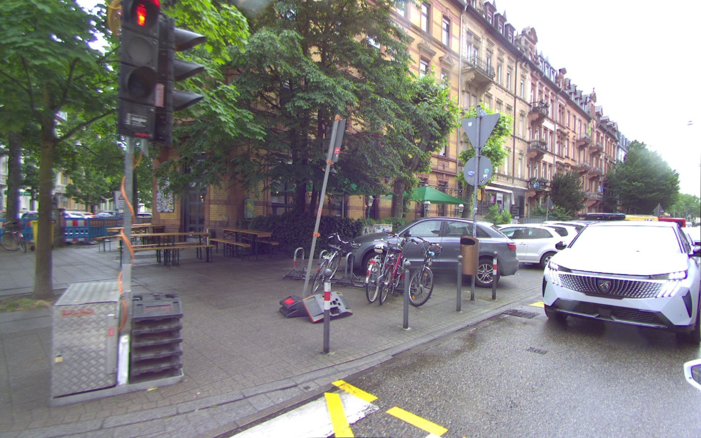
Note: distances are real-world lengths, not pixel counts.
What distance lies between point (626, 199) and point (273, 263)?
6393 centimetres

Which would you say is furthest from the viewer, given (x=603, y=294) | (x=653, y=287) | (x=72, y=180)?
(x=72, y=180)

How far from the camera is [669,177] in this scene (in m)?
52.4

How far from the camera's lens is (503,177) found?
31.9m

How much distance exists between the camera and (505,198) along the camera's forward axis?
108 feet

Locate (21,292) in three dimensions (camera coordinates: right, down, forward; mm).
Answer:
(-5106, 1053, 5530)

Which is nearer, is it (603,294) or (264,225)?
(603,294)

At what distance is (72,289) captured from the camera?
6.33 metres

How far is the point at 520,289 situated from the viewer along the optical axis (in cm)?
819

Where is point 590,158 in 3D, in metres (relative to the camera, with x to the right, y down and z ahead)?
(35.85, -9.19, 54.39)

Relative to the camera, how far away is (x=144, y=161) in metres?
3.02

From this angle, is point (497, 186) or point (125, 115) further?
point (497, 186)

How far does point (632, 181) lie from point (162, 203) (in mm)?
60976

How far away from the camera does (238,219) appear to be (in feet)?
45.7

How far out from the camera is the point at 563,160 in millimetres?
44221

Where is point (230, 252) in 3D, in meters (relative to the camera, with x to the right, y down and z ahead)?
(-3.85, 0.94, 11.25)

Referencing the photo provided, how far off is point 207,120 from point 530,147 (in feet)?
116

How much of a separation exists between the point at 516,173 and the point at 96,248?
32.7 m

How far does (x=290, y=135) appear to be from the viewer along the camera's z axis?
10.8 m

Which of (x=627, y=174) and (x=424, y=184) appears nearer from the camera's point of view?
(x=424, y=184)

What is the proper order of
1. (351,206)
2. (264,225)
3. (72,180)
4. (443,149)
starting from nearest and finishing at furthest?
(264,225) → (351,206) → (443,149) → (72,180)

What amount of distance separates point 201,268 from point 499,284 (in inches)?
285

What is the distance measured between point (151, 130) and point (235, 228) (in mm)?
8495
